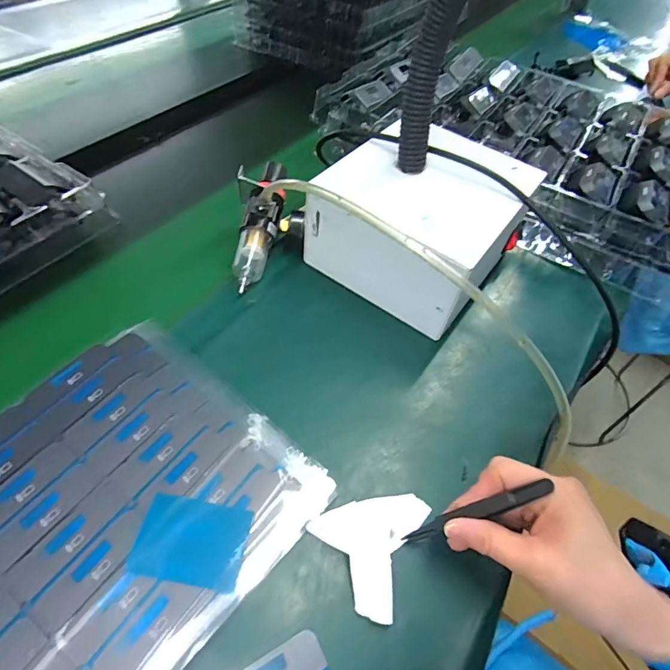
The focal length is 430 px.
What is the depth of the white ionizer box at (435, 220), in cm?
45.3
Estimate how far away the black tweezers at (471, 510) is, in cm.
28.1
